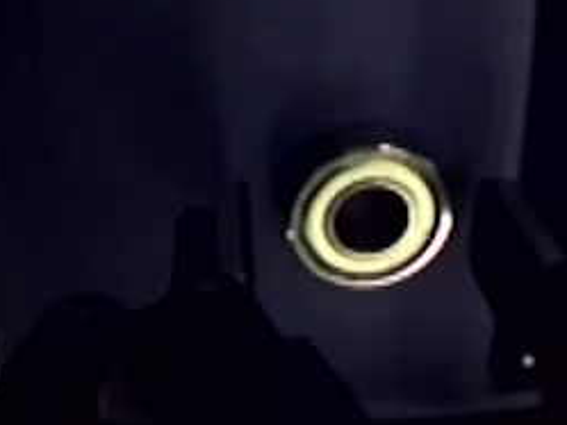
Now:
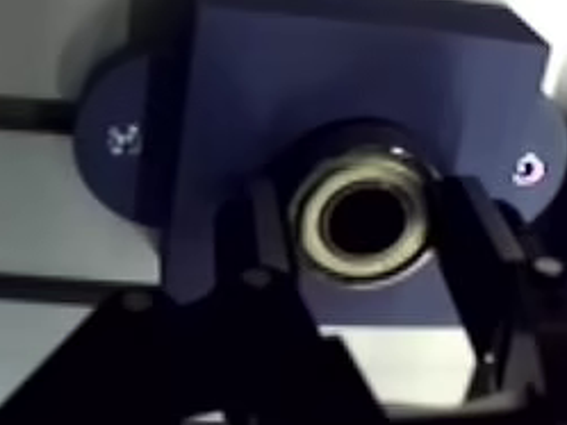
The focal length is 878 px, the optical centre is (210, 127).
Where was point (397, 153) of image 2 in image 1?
moved
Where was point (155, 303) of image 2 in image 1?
on the gripper
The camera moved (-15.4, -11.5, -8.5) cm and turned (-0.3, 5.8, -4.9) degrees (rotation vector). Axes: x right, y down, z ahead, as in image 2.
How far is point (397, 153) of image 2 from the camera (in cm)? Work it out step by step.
Same point in image 1: it moved, so can't triangulate
Estimated depth ≈ 17.2 cm
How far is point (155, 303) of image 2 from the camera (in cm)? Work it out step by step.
Same point in image 1: it moves with the camera, so can't triangulate
Estimated depth ≈ 12.8 cm
